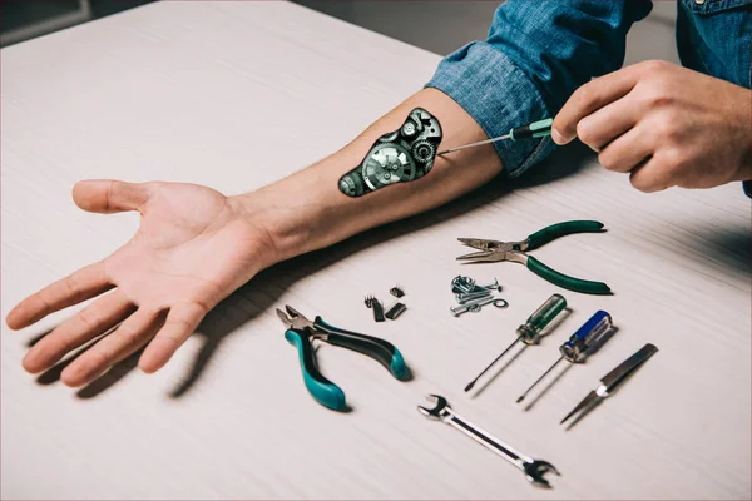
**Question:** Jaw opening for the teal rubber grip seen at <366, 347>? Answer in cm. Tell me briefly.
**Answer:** Maybe 1.4 centimeters.

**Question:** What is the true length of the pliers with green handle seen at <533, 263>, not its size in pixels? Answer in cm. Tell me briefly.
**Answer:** About 12.4 centimeters.

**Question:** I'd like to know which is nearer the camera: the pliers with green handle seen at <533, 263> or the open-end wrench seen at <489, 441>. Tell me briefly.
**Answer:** Closer: the open-end wrench

